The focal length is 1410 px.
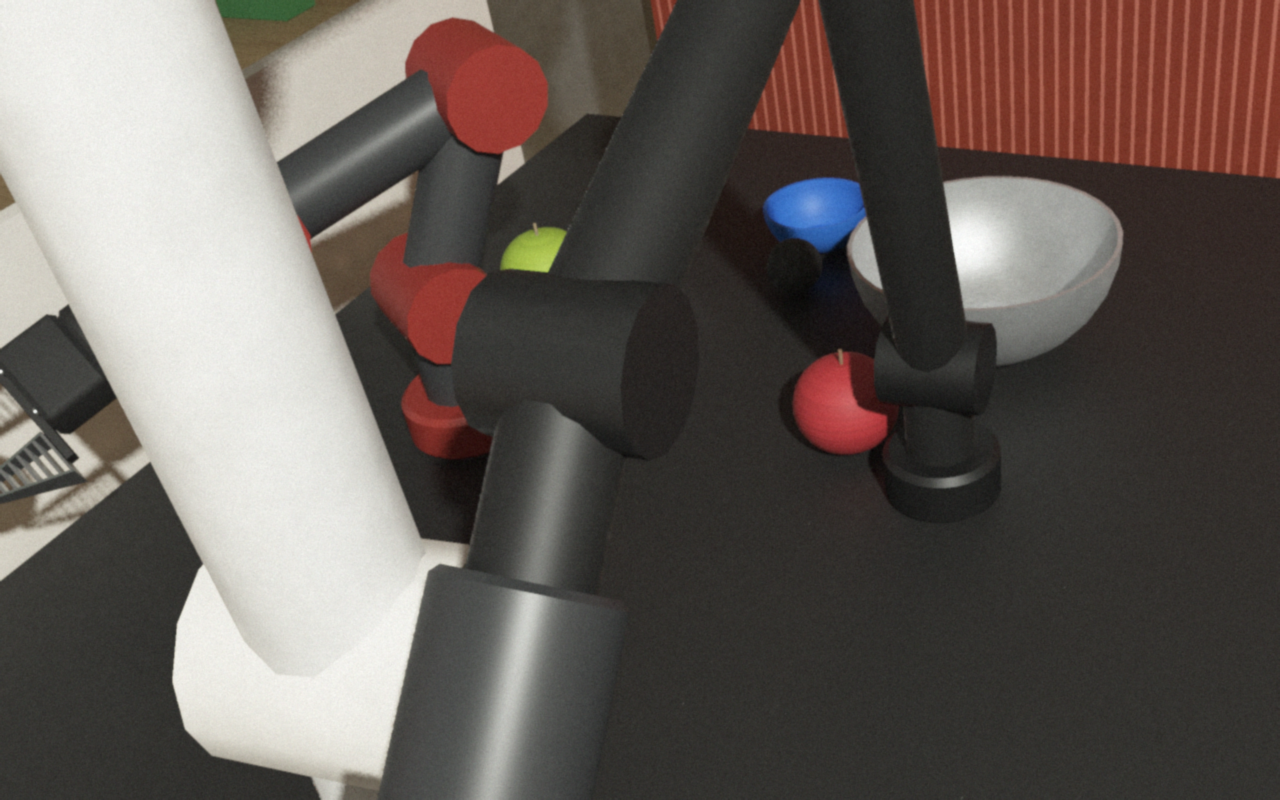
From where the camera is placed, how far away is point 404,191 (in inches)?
55.68

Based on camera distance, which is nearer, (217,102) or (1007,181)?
(217,102)

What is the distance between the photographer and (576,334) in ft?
1.356

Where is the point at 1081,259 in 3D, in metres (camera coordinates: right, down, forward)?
(0.316, -0.101, 1.008)

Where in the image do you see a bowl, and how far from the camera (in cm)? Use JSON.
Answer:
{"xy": [1017, 260], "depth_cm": 104.8}

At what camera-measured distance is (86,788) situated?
2.625ft

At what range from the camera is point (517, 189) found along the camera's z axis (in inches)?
53.02

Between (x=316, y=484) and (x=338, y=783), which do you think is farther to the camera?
(x=338, y=783)

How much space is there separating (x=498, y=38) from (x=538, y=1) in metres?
1.786

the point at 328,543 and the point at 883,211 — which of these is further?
the point at 883,211

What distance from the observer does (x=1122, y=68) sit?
131.8 centimetres

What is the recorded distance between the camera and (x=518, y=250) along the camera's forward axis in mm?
1108

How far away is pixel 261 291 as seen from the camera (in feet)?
1.493

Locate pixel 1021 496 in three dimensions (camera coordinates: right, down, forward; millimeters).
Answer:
(235, 60, 868)

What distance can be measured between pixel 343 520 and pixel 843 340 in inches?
23.50

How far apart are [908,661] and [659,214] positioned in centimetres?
40.9

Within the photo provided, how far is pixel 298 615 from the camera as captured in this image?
0.525 metres

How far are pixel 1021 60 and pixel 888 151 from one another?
0.758 m
